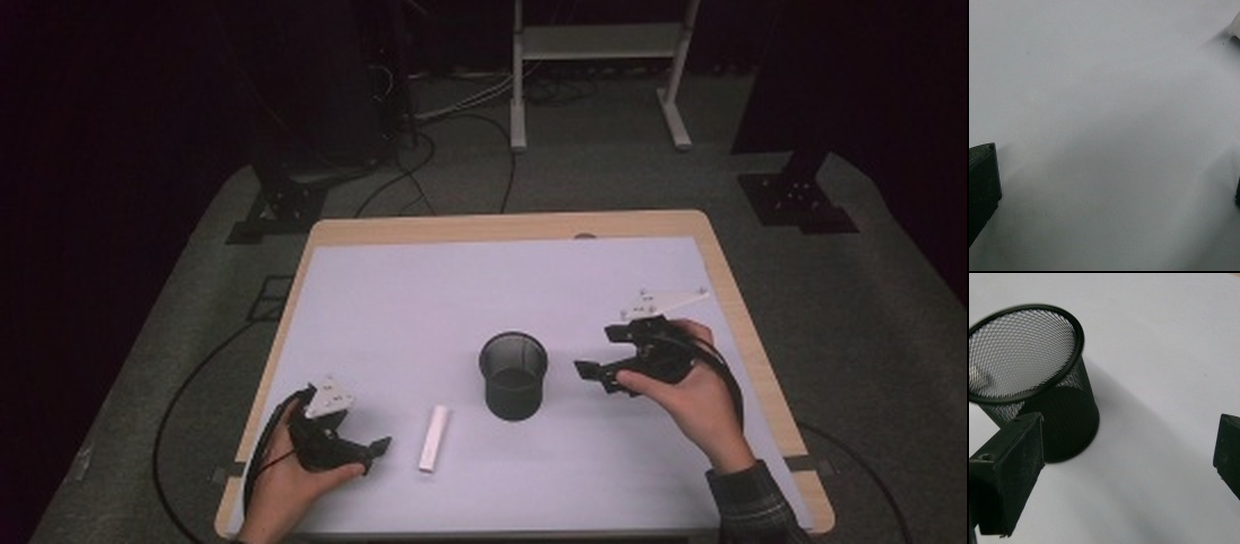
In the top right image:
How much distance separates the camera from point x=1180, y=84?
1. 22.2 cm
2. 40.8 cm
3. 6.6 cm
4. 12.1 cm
4. 12.1 cm

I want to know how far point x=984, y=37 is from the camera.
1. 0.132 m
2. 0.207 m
1. 0.132 m

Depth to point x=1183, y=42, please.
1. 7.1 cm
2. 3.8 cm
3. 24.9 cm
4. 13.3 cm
4. 13.3 cm

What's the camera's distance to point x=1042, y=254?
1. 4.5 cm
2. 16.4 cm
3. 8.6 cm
3. 8.6 cm

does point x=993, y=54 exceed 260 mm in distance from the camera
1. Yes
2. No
2. No

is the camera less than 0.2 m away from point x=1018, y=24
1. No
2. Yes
2. Yes

